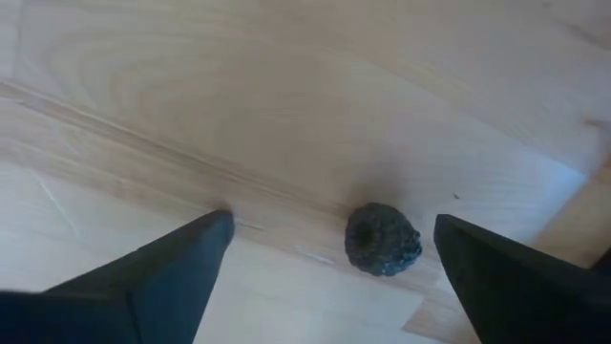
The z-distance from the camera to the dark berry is 102 mm.
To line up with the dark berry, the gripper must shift right.
